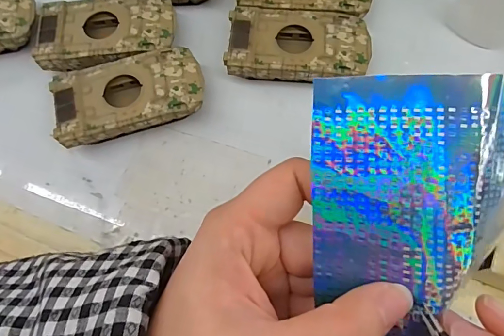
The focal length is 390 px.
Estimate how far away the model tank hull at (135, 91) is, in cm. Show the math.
Edges: (55, 114), (203, 77)
Physical span: about 10.5 cm
Span in the image = sqrt((203 - 55)^2 + (114 - 77)^2) = 153 px
Depth = focal length * physical span / span in the image = 390 * 10.5 / 153 = 26.8 cm
